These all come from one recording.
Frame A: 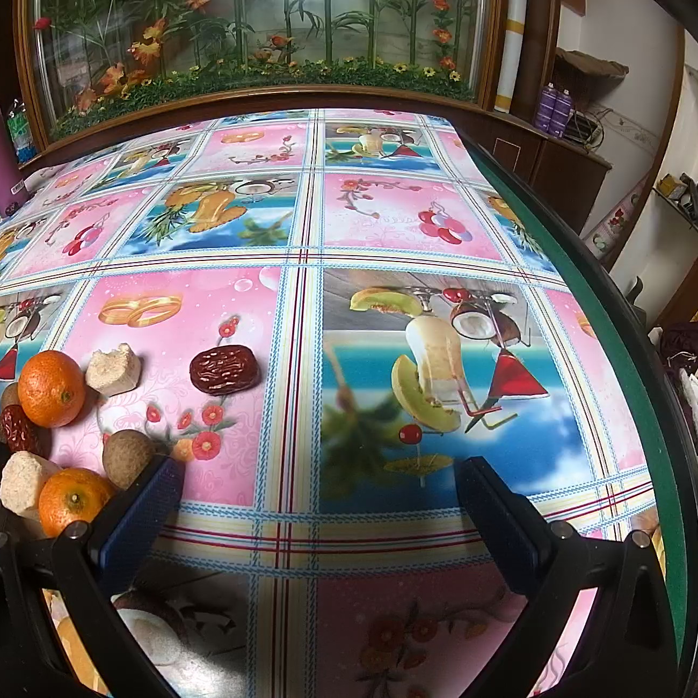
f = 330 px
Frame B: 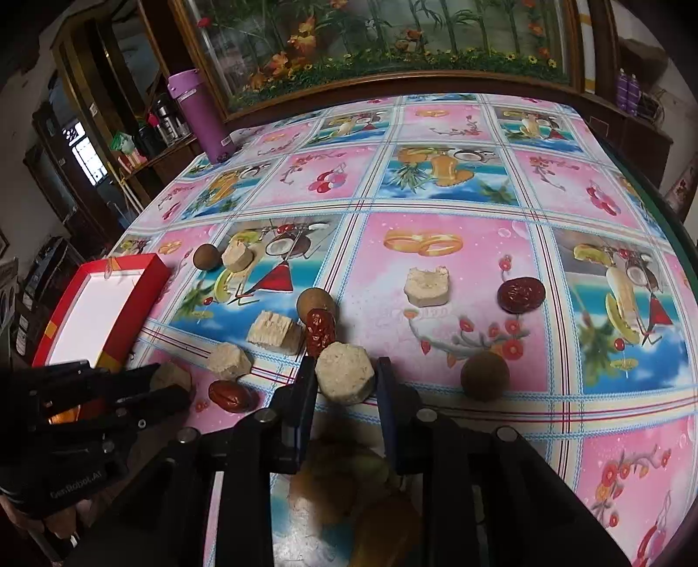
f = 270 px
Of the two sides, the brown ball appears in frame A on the left.
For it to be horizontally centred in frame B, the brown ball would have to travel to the left.
